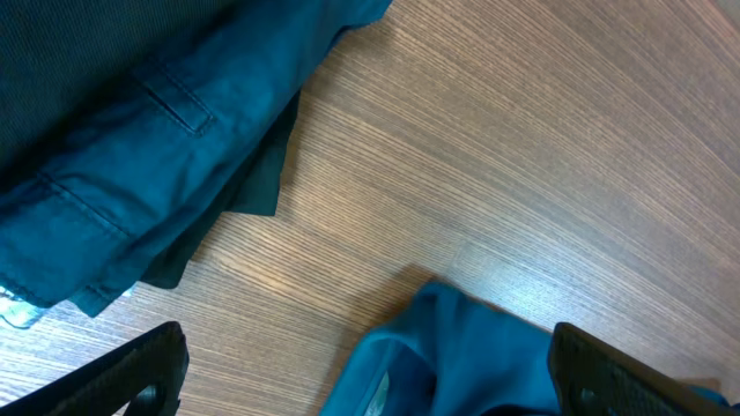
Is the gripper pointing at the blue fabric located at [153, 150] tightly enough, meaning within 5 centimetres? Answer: no
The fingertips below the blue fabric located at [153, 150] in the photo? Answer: yes
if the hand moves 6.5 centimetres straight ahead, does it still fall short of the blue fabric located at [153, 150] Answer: yes
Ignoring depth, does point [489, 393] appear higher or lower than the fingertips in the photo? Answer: lower
